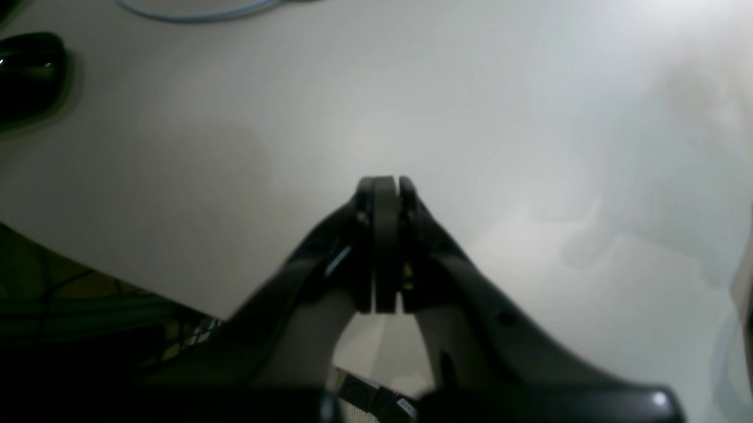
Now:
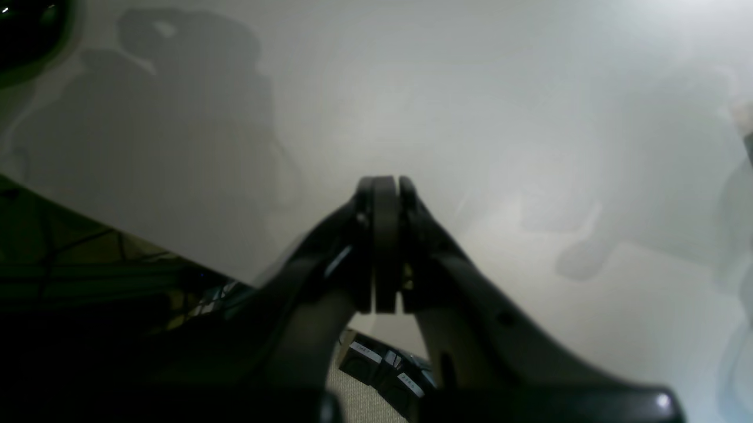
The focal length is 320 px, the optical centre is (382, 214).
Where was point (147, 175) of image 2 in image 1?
[141, 224]
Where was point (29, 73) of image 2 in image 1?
[29, 127]
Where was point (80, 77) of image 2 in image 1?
[78, 131]
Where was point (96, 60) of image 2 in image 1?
[94, 114]
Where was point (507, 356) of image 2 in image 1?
on the gripper
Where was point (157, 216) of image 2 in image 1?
[151, 263]
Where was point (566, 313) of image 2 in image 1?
hidden
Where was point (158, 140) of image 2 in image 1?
[152, 190]
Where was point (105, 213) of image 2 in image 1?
[100, 261]
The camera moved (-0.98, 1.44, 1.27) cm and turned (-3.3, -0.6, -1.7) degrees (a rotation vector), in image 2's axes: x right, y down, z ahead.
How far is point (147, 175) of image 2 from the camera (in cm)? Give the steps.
In image 1: (141, 224)
Lens distortion: small
Corrected for the turn = (141, 224) rotated by (3.3, 0.6, 1.7) degrees = (146, 199)
Parallax in y = 199 - 175 = 24 px
Pixels from centre = 199 - 214 = -15 px
Depth = (focal length * move down - pixels from centre * move ahead) / parallax = (320 * 1.44 - (-15) * 1.27) / 24 = (460.8 - (-19.05)) / 24 = 479.85 / 24 = 20.0 cm
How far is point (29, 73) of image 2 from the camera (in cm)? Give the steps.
In image 1: (29, 127)
Lens distortion: too large to triangulate
Depth ≈ 23.1 cm
